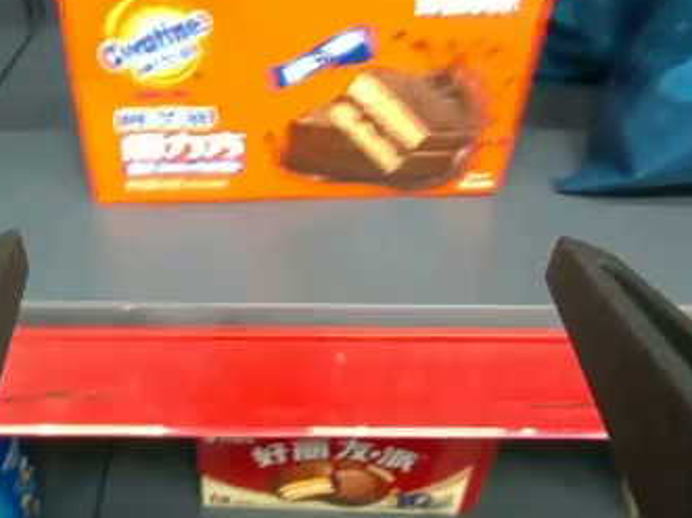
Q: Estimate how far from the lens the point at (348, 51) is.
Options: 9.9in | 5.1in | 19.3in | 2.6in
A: 9.9in
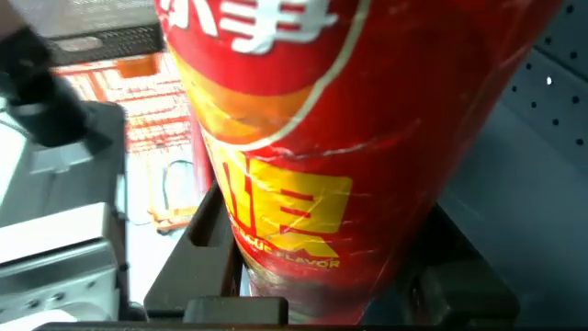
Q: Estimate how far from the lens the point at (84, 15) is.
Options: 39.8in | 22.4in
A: 22.4in
